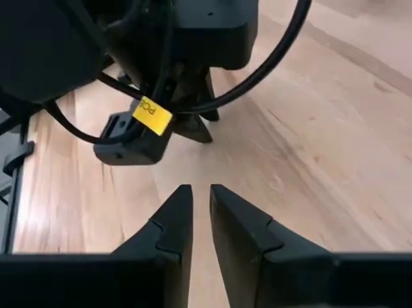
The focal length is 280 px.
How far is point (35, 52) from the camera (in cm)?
10.9
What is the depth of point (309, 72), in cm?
27.7
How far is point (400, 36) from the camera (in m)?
0.254
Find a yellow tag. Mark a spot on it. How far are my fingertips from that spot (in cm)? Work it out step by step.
Where the fingertips would meet: at (201, 202), depth ≈ 10.9 cm
Yellow tag: at (150, 113), depth ≈ 17.2 cm
Ahead = object depth - fingertip depth = 17.2 - 10.9 = 6.3 cm
Right of the fingertips ≈ -2.5 cm
Down from the fingertips ≈ -4.4 cm
Total distance = √(ahead² + right² + down²) = √(6.3² + (-2.5)² + (-4.4)²) = 8.1 cm
